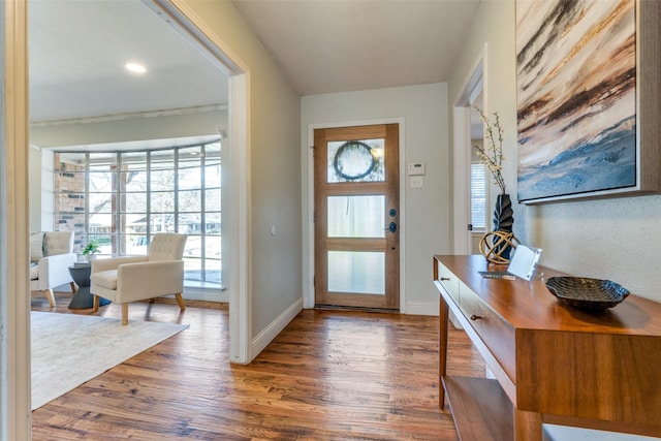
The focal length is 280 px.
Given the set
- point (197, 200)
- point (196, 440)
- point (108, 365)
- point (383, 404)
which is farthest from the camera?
point (197, 200)

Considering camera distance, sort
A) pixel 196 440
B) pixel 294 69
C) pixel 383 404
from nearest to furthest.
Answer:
1. pixel 196 440
2. pixel 383 404
3. pixel 294 69

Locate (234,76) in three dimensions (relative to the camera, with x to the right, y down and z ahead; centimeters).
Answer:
(-70, -106, 205)

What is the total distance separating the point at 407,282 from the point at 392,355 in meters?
1.06

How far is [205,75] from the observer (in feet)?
9.45

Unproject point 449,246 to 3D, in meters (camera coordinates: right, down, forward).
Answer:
(1.23, 0.27, 2.88)

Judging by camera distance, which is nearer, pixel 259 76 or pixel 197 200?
pixel 259 76

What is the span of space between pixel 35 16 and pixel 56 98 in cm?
184

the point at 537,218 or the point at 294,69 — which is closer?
the point at 537,218

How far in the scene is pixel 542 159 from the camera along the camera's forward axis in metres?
1.13

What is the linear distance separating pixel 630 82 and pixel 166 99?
13.3 feet

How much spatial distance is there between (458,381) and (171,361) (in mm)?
1984

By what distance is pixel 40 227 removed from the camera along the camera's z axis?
163 inches

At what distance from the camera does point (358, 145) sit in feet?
10.5

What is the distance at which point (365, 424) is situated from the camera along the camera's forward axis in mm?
1443

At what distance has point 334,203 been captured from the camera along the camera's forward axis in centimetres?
327

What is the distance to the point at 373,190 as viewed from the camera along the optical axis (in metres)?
3.16

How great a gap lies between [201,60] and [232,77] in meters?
0.83

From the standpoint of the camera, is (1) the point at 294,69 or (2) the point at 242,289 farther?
(1) the point at 294,69

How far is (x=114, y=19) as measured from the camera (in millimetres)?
2020

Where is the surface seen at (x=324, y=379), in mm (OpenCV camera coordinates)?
(-38, 1053, 1843)

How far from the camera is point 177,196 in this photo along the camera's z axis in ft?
13.6

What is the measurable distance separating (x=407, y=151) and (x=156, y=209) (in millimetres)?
3721
